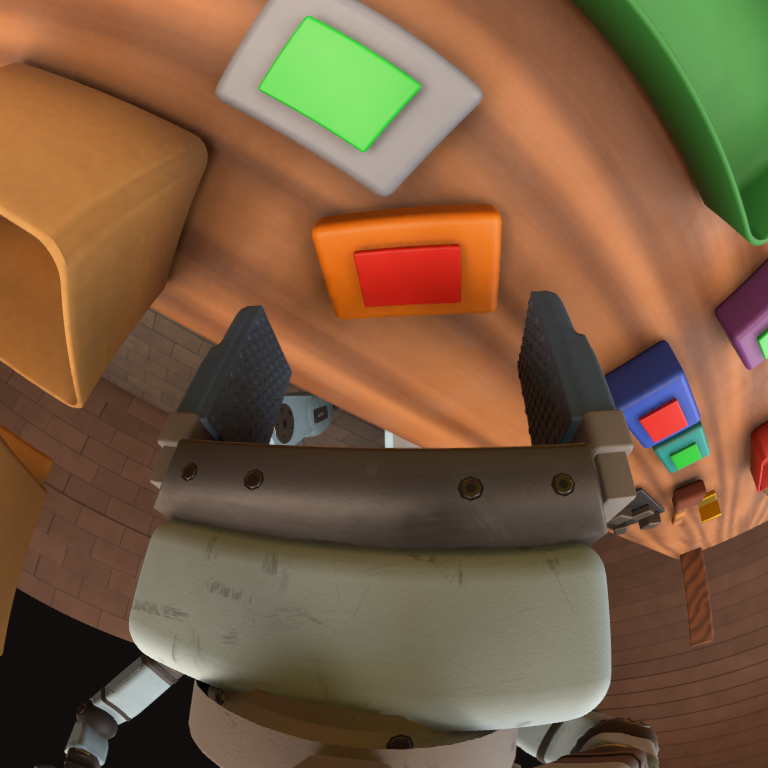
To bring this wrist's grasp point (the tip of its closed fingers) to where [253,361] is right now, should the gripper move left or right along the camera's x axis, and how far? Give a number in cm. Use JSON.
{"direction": "left", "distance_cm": 5.0}

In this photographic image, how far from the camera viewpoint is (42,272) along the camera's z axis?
110mm

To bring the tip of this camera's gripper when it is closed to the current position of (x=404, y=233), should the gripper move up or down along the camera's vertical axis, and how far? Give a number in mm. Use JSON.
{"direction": "up", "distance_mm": 35}

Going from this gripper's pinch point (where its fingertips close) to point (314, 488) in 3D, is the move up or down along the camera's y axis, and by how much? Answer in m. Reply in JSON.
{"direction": "down", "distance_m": 0.038}

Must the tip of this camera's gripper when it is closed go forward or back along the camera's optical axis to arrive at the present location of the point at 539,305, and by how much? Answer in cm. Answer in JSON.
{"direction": "back", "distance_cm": 2.8}

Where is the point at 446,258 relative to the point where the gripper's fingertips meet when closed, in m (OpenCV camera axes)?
(0.018, -0.026, -0.011)

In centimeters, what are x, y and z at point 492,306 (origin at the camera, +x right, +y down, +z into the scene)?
(4.4, -3.2, 13.8)

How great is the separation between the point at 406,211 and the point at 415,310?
1.64 inches

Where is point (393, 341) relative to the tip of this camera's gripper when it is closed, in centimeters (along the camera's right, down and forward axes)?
(0.0, -0.3, 4.7)

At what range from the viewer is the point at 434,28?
2.73 inches

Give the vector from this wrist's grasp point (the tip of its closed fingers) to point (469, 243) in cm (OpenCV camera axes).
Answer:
(2.6, -3.2, -1.3)

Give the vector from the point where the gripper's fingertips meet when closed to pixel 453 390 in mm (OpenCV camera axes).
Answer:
(36, 22, 72)

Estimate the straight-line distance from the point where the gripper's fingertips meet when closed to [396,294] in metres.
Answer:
0.016

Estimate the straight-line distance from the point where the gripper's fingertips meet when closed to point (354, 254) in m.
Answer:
0.033

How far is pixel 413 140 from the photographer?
3.20 inches

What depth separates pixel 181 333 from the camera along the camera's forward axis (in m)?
1.206

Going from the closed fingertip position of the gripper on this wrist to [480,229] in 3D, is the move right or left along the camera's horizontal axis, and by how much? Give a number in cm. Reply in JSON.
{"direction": "right", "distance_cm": 2.9}

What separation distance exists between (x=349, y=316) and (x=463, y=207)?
0.065 metres

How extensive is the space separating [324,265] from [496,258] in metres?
0.065

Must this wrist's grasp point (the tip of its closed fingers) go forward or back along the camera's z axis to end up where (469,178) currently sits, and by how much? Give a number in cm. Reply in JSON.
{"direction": "back", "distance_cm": 2.0}
